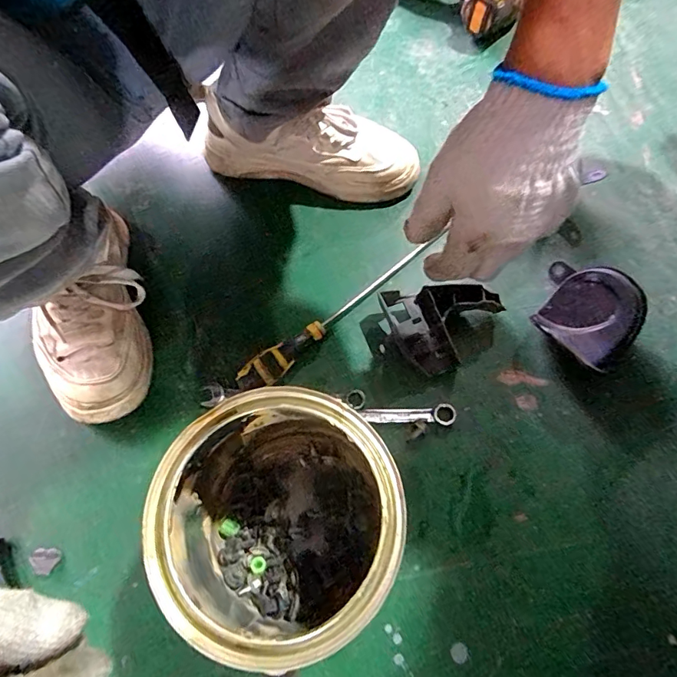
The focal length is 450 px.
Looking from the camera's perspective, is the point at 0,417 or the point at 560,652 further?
the point at 0,417

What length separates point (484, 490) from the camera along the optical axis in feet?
1.41

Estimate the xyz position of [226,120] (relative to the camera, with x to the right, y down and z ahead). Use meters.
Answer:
(-0.124, -0.239, 0.499)

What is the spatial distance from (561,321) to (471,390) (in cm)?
11.3

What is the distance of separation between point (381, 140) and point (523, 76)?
0.31 metres

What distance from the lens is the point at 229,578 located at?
15.09 inches

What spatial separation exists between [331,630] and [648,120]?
0.71 metres

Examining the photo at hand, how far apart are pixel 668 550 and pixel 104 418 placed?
0.53m

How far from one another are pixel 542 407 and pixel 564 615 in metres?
0.18

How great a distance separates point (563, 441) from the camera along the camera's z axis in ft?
1.45

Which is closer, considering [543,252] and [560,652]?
[560,652]

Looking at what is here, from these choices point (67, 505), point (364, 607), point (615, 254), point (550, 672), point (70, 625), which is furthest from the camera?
point (615, 254)

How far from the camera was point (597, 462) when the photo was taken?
43.4 cm

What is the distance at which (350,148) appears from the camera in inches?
20.50

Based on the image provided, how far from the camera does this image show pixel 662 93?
2.108 feet

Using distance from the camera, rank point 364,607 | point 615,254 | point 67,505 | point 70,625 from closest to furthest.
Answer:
1. point 70,625
2. point 364,607
3. point 67,505
4. point 615,254

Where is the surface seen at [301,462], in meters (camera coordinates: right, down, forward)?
(-0.035, 0.117, 0.430)

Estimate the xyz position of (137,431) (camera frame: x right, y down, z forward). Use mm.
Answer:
(-204, 95, 460)

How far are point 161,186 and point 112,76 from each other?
22.8 cm

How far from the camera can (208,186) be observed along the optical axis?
23.25 inches

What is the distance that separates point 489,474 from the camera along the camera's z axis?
433 mm

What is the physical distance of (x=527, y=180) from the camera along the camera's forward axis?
10.35 inches

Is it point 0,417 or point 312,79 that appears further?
point 0,417
